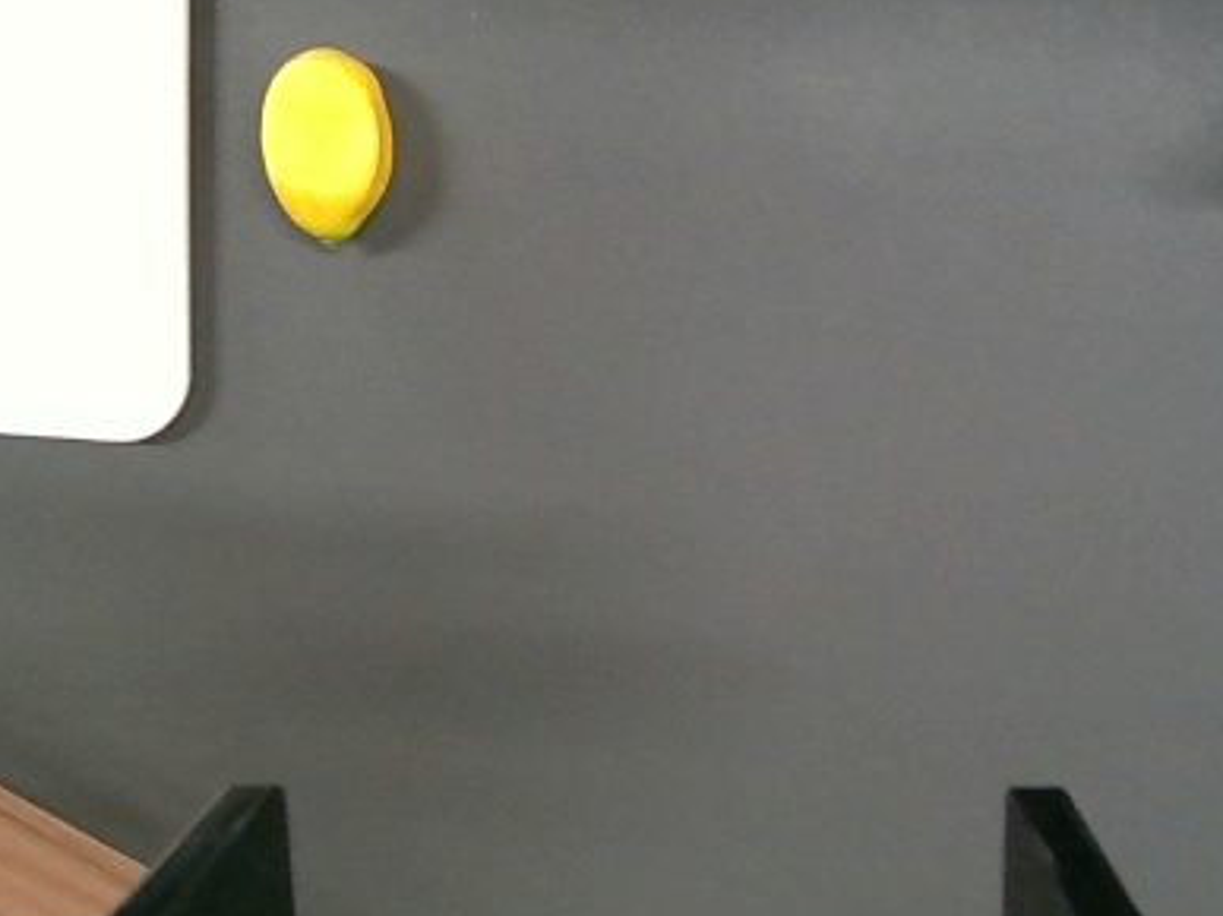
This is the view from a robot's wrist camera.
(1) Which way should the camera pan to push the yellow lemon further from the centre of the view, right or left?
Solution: Right
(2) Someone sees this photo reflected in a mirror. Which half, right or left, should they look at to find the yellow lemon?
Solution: Right
